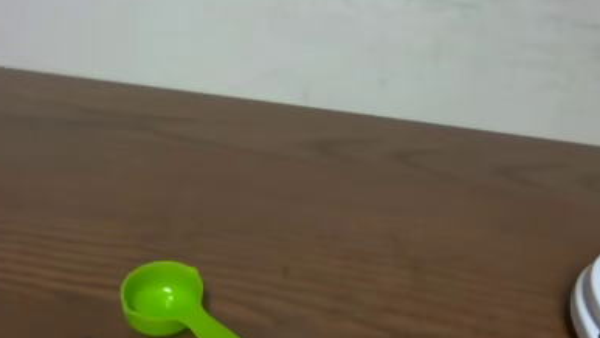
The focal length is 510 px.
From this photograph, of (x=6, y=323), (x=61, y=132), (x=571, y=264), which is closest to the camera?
(x=6, y=323)

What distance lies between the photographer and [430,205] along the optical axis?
17.44 inches

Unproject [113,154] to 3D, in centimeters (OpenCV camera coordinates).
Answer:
(-16.7, -1.3, 48.0)

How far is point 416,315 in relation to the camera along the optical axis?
0.324 m

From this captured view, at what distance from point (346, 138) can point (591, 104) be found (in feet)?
0.989

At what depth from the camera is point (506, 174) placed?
0.503 metres

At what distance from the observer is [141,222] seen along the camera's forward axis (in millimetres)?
394

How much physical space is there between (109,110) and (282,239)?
0.281 metres

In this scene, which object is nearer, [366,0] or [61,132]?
[61,132]

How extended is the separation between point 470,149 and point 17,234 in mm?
431

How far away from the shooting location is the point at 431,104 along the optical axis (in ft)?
1.959

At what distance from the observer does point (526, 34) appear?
0.544 meters

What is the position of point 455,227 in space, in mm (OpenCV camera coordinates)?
(133, 49, 416)

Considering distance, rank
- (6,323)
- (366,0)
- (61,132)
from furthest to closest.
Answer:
(366,0) > (61,132) > (6,323)

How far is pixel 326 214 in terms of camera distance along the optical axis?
0.420 m

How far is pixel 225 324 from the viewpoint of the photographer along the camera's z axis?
1.015 ft

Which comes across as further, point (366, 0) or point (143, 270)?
point (366, 0)

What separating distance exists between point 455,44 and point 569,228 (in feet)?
0.803

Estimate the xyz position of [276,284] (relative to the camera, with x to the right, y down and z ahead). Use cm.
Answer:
(-1.5, 7.9, 34.3)

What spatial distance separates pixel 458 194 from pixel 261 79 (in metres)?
0.275

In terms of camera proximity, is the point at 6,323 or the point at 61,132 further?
the point at 61,132

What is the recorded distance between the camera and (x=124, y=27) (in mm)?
603

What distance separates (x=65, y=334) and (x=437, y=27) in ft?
1.508
